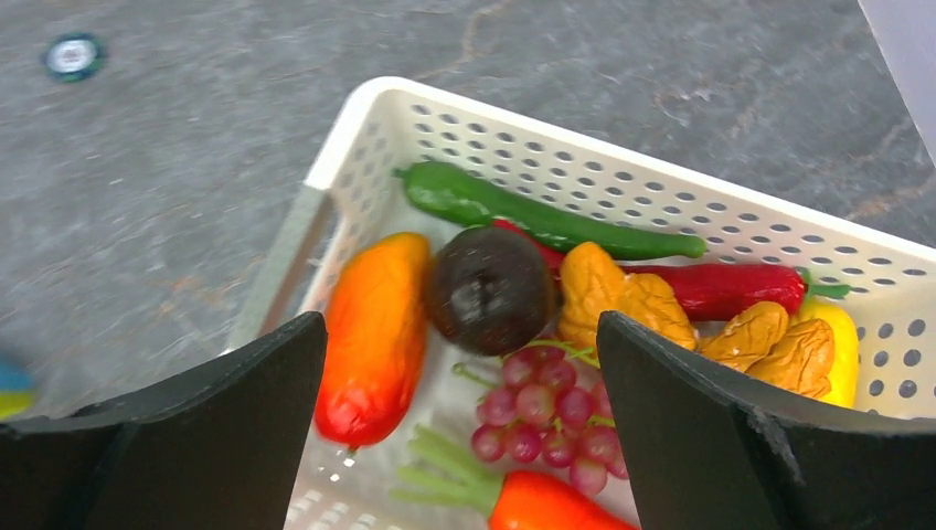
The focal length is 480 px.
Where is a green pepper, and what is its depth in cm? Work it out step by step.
Position in the image: (453, 195)
Opposite edges: (398, 177), (667, 257)
Apparent size = sqrt((667 - 398)**2 + (257 - 177)**2) = 281 px
Physical size ~ 15.4 cm
Depth = focal length * physical size / apparent size = 480 * 15.4 / 281 = 26.3 cm
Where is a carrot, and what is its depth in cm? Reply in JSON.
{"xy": [524, 501], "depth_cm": 21.9}
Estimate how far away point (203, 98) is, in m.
0.323
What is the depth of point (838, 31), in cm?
32.4
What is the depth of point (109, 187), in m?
0.309
